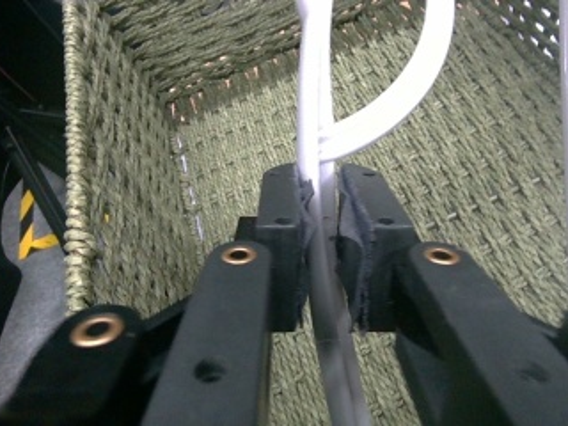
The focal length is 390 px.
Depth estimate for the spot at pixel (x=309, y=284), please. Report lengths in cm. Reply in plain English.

From the lens, the spot at pixel (x=309, y=284) is about 9.6 cm away.

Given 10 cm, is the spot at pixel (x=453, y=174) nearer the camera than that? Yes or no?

no

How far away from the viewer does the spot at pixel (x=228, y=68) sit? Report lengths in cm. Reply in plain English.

The spot at pixel (x=228, y=68) sits 30.4 cm from the camera.

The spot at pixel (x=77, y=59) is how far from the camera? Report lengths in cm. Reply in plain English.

The depth of the spot at pixel (x=77, y=59) is 20.3 cm.

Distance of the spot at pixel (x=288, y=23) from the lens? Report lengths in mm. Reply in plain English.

The range from the camera to the spot at pixel (x=288, y=23) is 288 mm.

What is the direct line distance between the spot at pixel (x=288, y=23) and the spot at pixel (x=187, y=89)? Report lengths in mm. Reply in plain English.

The estimated distance from the spot at pixel (x=187, y=89) to the spot at pixel (x=288, y=23) is 94 mm.

